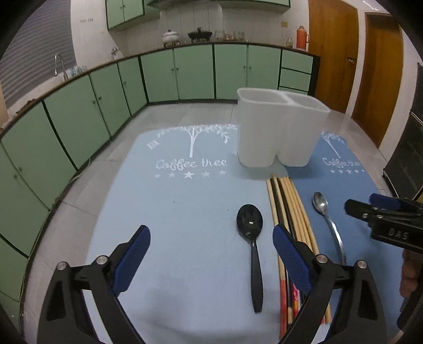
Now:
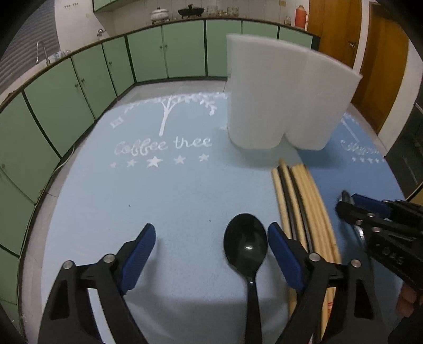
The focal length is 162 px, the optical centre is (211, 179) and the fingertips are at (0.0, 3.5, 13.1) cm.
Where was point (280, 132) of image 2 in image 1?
[273, 155]
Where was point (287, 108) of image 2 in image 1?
[276, 140]
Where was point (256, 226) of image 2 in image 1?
[255, 210]
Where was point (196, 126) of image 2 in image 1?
[215, 151]
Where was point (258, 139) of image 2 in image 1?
[257, 161]
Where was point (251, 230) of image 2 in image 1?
[252, 212]
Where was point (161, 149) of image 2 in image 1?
[192, 166]
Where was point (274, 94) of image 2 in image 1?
[266, 132]
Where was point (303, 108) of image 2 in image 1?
[287, 138]
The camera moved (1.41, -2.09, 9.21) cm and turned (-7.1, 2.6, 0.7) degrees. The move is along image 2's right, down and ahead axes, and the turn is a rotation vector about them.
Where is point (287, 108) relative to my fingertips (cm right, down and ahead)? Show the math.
Same point in image 1: (276, 140)
Lens distortion: too large to triangulate
Depth ≈ 13.9 cm
Right of the camera ≈ 7.6 cm
Down from the camera ≈ -7.1 cm
From the fingertips = (right, down, depth) − fingertips = (7.6, -7.1, 13.9) − (0.0, 3.5, 13.1) = (7.6, -10.6, 0.8) cm
Between the fingers? no
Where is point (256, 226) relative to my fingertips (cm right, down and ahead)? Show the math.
Same point in image 1: (255, 210)
Lens distortion: small
With the camera's turn undone = (255, 210) rotated by (7.1, -2.6, -0.7) degrees = (247, 189)
Disparity in y = 189 − 226 = -37 px
Pixels from centre = 189 − 179 = 10 px
Depth = (focal length × move down − pixels from centre × move ahead) / disparity = (162 × (-2.09) − 10 × 9.21) / (-37) = (-338.58 − 92.1) / (-37) = -430.68 / (-37) = 11.6 cm
Right of the camera ≈ 3.4 cm
Down from the camera ≈ 3.5 cm
From the fingertips = (right, down, depth) − fingertips = (3.4, 3.5, 11.6) − (0.0, 3.5, 13.1) = (3.4, 0.0, -1.5) cm
Between the fingers? maybe
